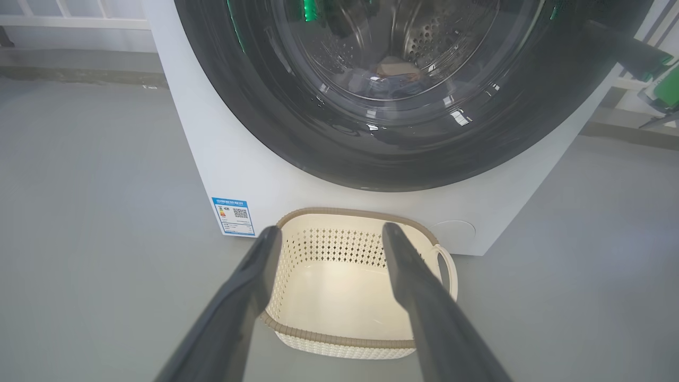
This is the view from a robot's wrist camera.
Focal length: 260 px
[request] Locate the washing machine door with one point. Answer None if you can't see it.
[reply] (x=339, y=159)
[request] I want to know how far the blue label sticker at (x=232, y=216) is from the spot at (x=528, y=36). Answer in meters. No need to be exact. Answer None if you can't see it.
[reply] 0.53
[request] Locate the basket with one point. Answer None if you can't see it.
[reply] (x=345, y=215)
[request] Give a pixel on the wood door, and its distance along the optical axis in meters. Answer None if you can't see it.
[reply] None
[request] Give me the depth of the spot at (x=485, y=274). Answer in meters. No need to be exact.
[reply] 0.54
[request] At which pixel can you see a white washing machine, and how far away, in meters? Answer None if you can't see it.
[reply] (x=243, y=175), 0.44 m
